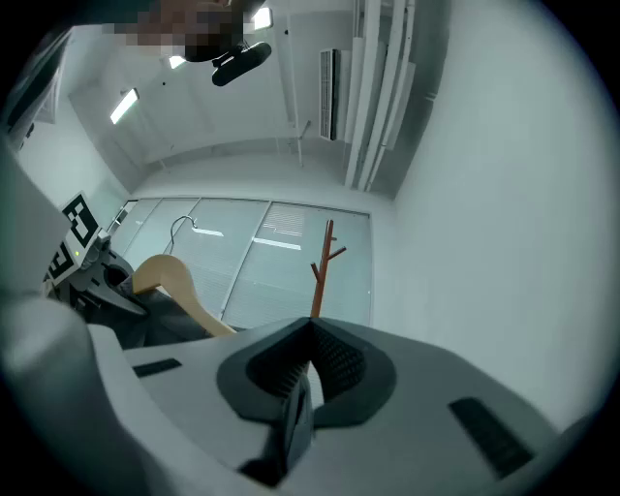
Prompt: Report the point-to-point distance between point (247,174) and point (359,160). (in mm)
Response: 1133mm

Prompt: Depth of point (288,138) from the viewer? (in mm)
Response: 1446mm

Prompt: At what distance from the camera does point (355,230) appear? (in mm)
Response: 1096mm

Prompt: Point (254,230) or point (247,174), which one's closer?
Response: point (254,230)

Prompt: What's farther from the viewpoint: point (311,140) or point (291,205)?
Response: point (311,140)

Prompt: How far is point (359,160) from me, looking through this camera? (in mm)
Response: 1105mm

